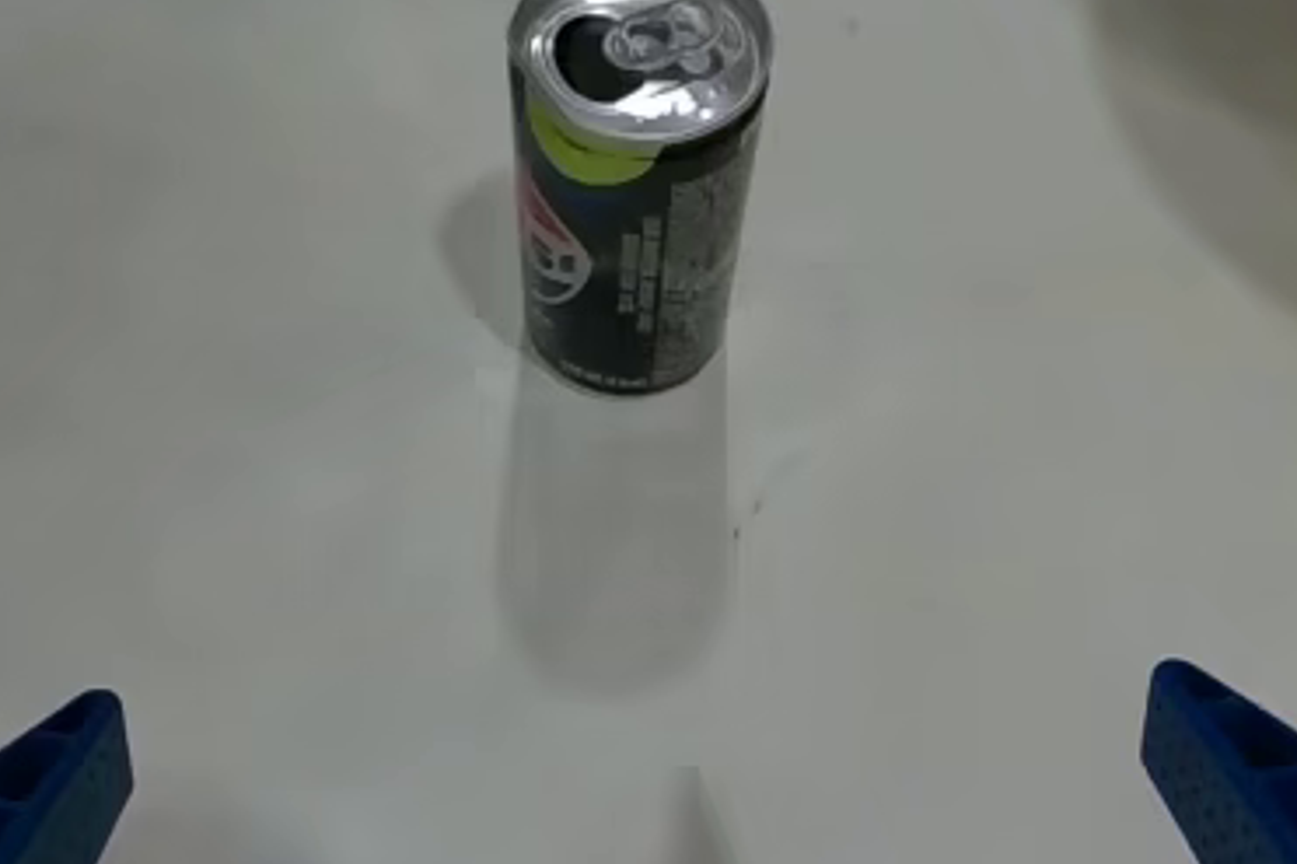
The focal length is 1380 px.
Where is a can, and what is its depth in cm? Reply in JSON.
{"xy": [634, 173], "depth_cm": 26.3}
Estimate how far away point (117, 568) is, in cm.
30.7
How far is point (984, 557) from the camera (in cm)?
32.2
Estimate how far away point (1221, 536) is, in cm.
32.8
